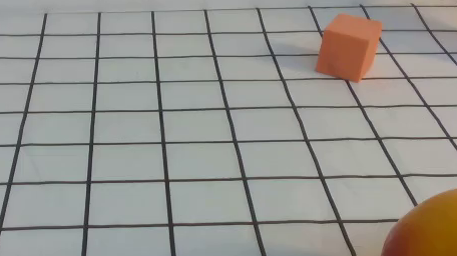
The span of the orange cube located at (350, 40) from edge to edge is 0.042 m.
